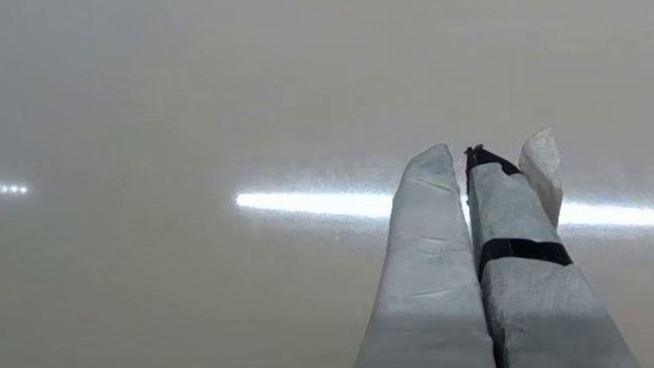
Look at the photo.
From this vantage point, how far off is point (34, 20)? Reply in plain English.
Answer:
33.0 centimetres or so.
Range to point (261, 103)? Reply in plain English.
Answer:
I'd say 30.2 centimetres.
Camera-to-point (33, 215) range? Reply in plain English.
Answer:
The camera is 30.9 centimetres from point (33, 215).
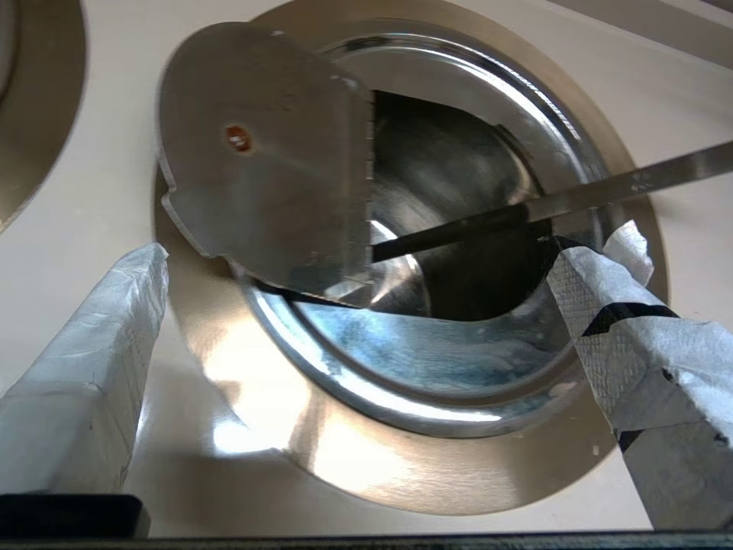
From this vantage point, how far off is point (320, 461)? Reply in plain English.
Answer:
21.3 centimetres or so.
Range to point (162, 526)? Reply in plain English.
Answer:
I'd say 18.9 centimetres.
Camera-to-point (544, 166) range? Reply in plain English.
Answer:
The camera is 31.1 centimetres from point (544, 166).
